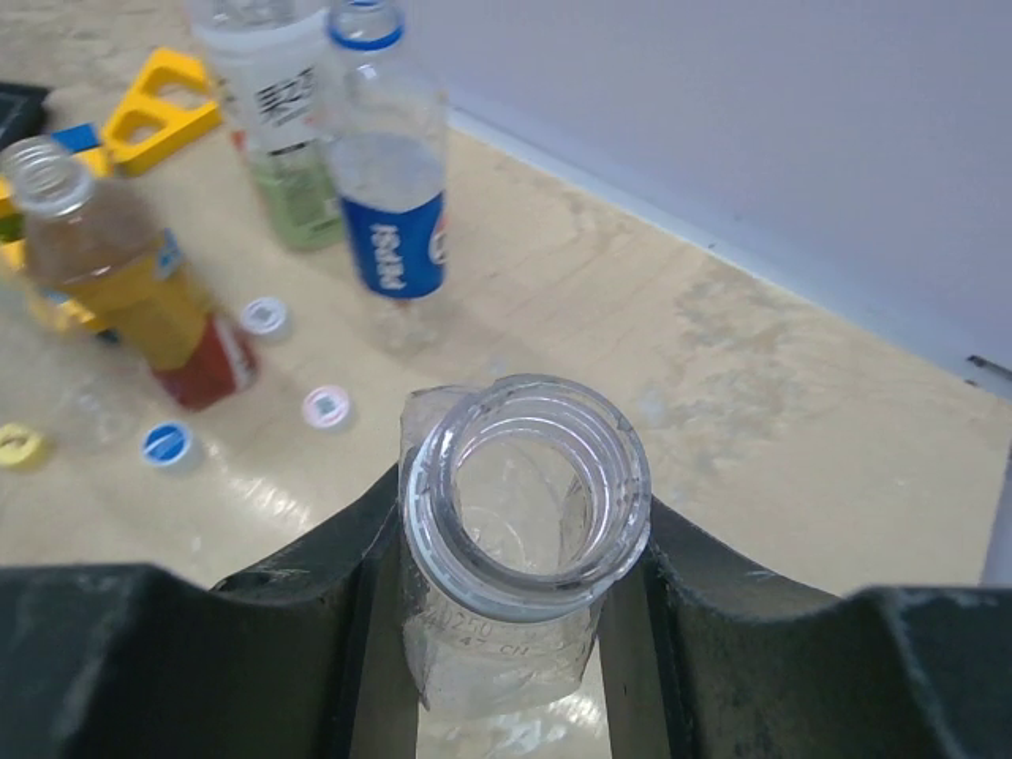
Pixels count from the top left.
For a two-finger grasp, how wide is the white cap at (264,313)?
(a) 0.03 m (b) 0.02 m (c) 0.01 m (d) 0.05 m

a

Looking at the pink-centred cap at (328,405), how wide is it?
(a) 0.03 m (b) 0.01 m (c) 0.02 m (d) 0.05 m

a

Give an estimate of the distance between the blue cap at (166,445) and the amber bottle at (119,269).
(a) 0.13 m (b) 0.07 m (c) 0.09 m (d) 0.05 m

a

I want to know how far the blue cap at (166,445) is from the camera.
(a) 0.79 m (b) 0.37 m

b

Which would the camera see as farther away: the yellow cap at (19,445) or the blue-labelled bottle at (392,222)?
(a) the yellow cap (b) the blue-labelled bottle

a

In terms of depth, which comes first from the camera: the amber bottle at (119,269) or the white cap at (264,313)?
(a) the white cap (b) the amber bottle

b

